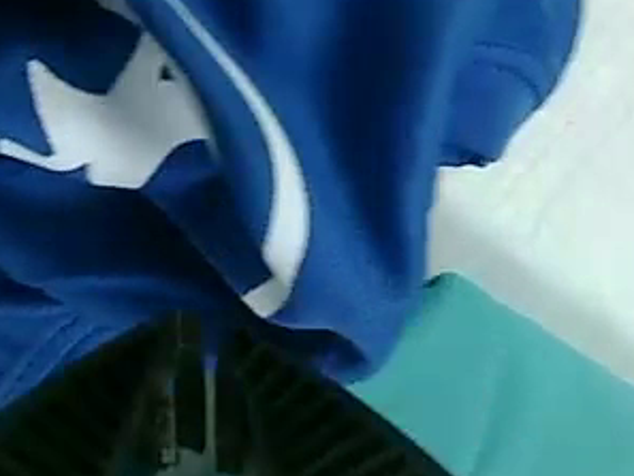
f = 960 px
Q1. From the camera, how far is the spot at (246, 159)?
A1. About 13.6 centimeters from the camera.

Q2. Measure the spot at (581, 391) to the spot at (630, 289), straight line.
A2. That's roughly 3.5 centimeters.

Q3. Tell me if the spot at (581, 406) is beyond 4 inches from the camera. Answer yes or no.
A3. Yes.

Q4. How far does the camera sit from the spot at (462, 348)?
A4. Roughly 18.8 centimeters.

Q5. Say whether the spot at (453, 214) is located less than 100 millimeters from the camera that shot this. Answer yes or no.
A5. No.

